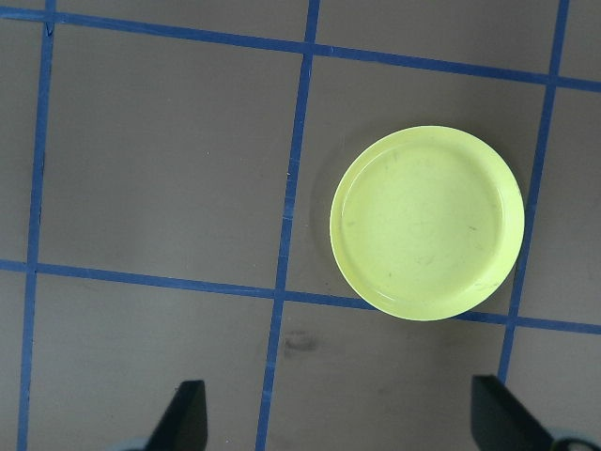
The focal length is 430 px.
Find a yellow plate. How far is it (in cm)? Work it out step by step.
Location: (428, 223)
Opposite edges: (330, 223), (524, 223)
Size in pixels = 524 - 330 = 194 px
True size ≈ 18.7 cm
Depth = focal length * true size / size in pixels = 430 * 18.7 / 194 = 41.4 cm
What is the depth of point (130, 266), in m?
0.429
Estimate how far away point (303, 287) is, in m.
0.435
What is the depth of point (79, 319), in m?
0.434
